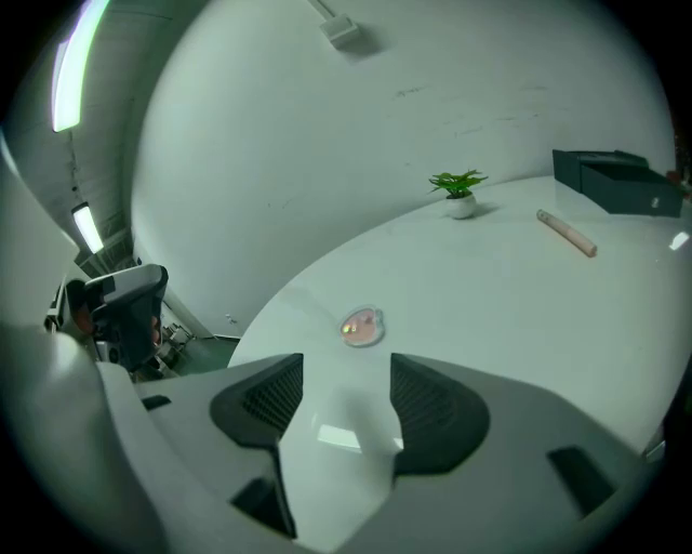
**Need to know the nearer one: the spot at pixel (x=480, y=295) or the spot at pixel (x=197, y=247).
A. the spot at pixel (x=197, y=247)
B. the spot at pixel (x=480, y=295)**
B

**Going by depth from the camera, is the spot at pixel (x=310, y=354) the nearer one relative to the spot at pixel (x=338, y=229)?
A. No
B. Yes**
B

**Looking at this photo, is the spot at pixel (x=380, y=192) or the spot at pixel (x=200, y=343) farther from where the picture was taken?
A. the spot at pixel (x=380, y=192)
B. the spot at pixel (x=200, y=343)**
B

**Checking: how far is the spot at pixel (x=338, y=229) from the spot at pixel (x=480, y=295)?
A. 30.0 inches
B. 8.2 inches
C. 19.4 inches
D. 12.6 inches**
C

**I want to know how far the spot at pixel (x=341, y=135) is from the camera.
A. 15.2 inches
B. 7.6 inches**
A

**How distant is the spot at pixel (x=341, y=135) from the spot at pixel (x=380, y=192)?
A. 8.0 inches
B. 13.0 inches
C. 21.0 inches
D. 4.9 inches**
A

